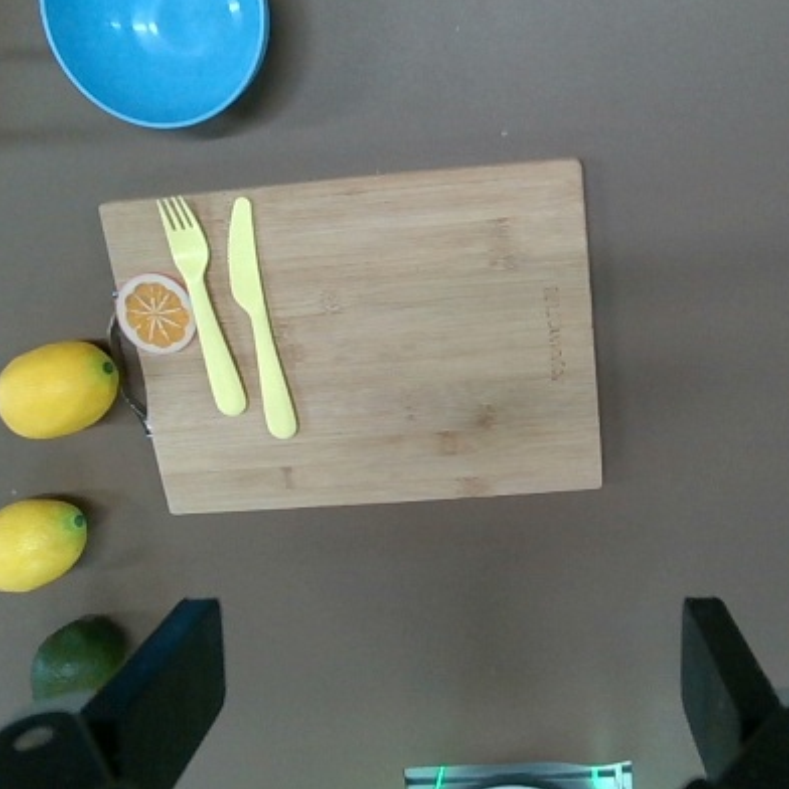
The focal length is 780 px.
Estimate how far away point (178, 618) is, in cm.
13.9
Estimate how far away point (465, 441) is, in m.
0.567
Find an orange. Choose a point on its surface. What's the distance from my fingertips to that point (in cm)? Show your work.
Where the fingertips would meet: at (454, 615), depth ≈ 16.4 cm
Orange: at (155, 306), depth ≈ 54.5 cm
Forward = object depth − fingertip depth = 54.5 − 16.4 = 38.1 cm
Right of the fingertips ≈ -23.3 cm
Down from the fingertips ≈ -7.2 cm
Total distance = √(forward² + right² + down²) = √(38.1² + (-23.3)² + (-7.2)²) = 45.2 cm
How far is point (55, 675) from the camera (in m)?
0.589
